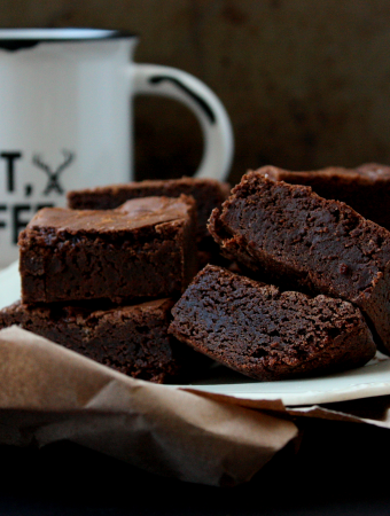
The fudgy brownie slice @ (270, 327) — how long is it?
Somewhere around 54 millimetres.

Who's closer to the camera, the fudgy brownie slice @ (270, 327) or the mug handle?
The fudgy brownie slice is nearer the lens.

